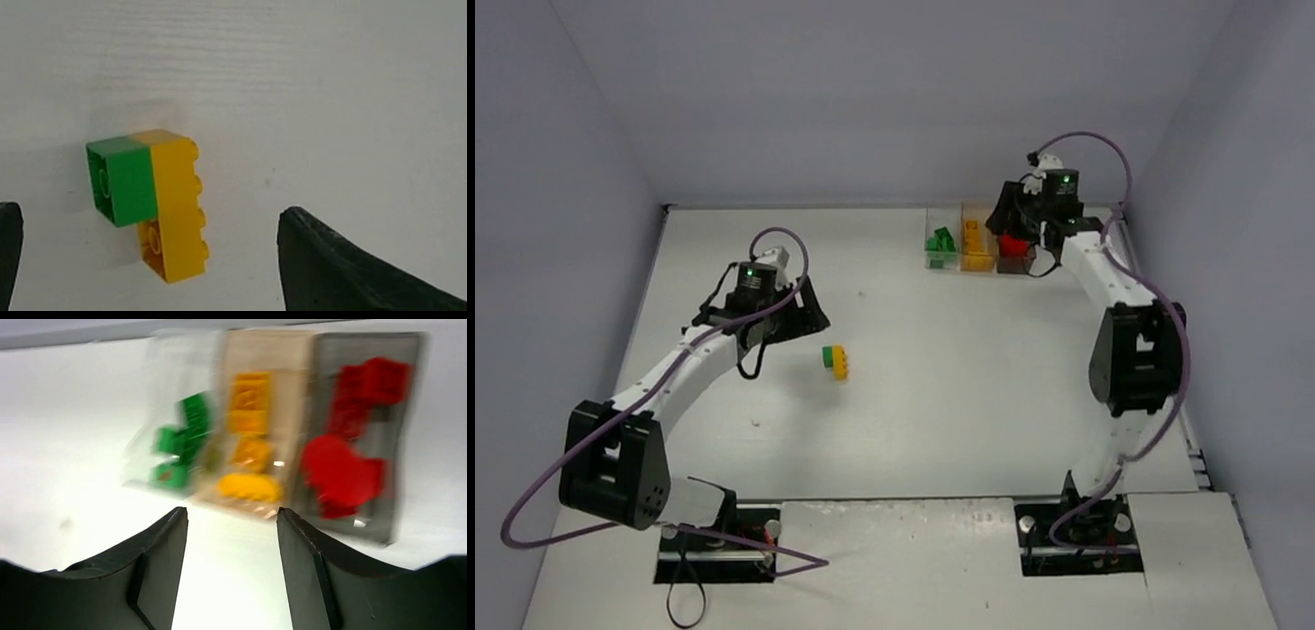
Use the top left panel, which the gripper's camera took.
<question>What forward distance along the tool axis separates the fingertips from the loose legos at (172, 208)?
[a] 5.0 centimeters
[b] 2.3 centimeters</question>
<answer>[a]</answer>
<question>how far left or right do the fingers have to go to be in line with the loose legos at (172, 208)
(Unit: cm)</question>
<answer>Right: 0.8 centimeters.</answer>
